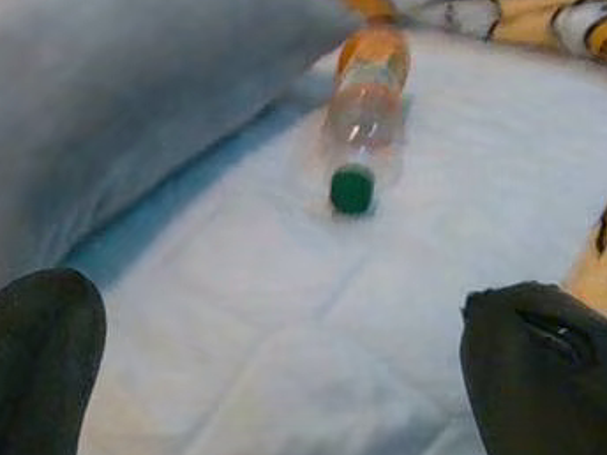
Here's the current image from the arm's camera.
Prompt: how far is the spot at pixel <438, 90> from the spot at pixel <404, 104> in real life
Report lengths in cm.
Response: 3.6 centimetres

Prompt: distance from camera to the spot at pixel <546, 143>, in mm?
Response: 544 millimetres

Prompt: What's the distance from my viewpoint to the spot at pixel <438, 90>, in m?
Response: 0.619 metres

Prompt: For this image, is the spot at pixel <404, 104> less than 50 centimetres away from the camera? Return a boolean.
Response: False

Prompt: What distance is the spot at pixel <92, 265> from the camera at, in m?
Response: 0.455 metres

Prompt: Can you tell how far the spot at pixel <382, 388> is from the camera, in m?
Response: 0.408 metres

